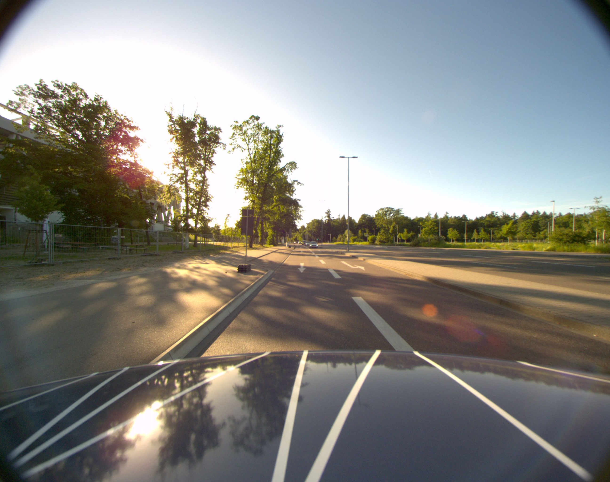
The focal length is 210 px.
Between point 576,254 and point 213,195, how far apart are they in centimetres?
4051

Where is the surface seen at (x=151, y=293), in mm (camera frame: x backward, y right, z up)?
(-6312, -4547, -1462)

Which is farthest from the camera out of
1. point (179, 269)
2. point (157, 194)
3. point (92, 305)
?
point (157, 194)

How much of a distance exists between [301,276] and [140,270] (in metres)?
7.98

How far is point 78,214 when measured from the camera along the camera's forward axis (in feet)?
76.5

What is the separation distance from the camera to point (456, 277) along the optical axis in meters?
8.07

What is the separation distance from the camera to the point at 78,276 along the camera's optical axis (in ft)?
27.7

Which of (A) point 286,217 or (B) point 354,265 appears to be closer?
(B) point 354,265

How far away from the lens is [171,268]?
11399 mm

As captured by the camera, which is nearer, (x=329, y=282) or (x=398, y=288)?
(x=398, y=288)

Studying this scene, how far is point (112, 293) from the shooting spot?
6212 millimetres

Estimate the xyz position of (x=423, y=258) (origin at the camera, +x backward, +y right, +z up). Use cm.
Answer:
(-1730, 943, -122)

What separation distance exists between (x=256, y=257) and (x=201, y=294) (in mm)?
13069

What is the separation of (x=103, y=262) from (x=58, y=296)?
852 centimetres

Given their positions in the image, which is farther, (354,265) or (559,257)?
(559,257)

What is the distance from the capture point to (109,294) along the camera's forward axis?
6.00 meters

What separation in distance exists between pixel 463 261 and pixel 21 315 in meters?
19.2

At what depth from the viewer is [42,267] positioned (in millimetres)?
9667

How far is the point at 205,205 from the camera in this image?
108 ft

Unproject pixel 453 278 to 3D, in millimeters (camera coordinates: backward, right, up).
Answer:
(-7771, 5344, -1282)

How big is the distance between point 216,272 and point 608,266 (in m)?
20.7

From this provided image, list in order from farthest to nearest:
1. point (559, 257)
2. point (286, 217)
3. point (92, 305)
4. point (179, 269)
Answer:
1. point (286, 217)
2. point (559, 257)
3. point (179, 269)
4. point (92, 305)

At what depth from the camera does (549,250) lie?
2213 cm
